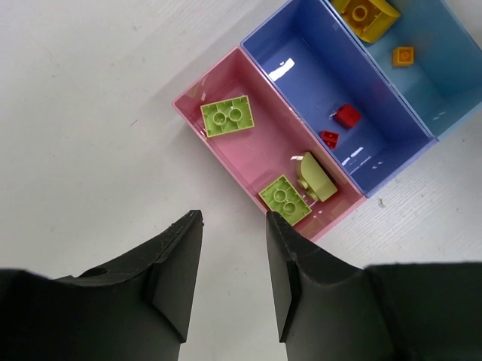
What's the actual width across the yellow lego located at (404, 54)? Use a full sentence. The breadth of the yellow lego located at (404, 54) is about 2.0 centimeters.
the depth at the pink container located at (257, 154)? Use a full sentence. Looking through the camera, the pink container located at (257, 154) is about 31.2 centimeters away.
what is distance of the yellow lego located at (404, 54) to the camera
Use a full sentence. Looking through the camera, the yellow lego located at (404, 54) is about 29.6 centimeters away.
